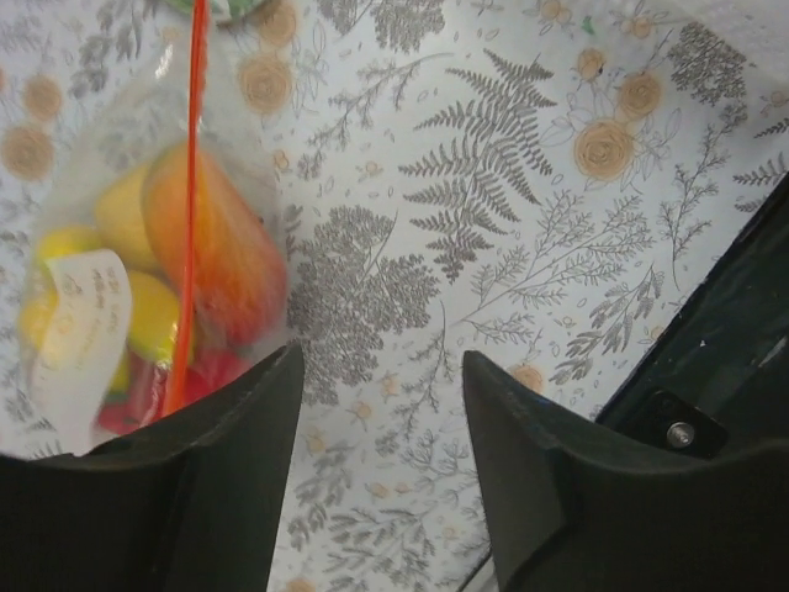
Input: Suppose a detector swapped the horizontal pixel positions of the orange-yellow fruit located at (239, 264) and the yellow fruit located at (118, 209), with x growing rightward. Would the x-value it gives the yellow fruit located at (118, 209) be too small or too large?
Output: too large
Input: If a robot mixed up left and right and fetched what it thought was the left one of the yellow fruit located at (118, 209) and the orange-yellow fruit located at (239, 264) in this image, which would it bring, the yellow fruit located at (118, 209) or the orange-yellow fruit located at (239, 264)?
Output: the orange-yellow fruit
Input: If you stood in front of the camera, facing it, which way, right or left, would you turn your head to look straight at the bag located at (105, 313)?
Output: right
